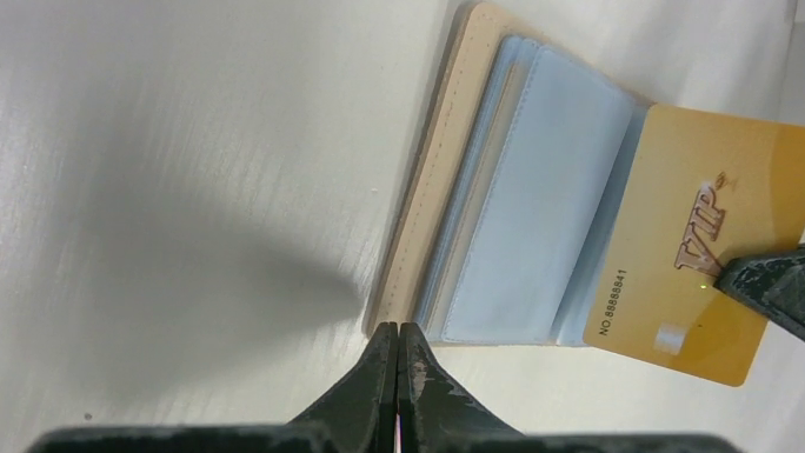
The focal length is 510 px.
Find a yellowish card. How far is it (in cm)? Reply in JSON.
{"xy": [729, 173], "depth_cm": 16.1}
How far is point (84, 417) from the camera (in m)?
0.121
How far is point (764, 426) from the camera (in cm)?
43.0
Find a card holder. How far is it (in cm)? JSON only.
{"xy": [576, 110], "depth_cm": 16.6}
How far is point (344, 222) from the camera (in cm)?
14.3
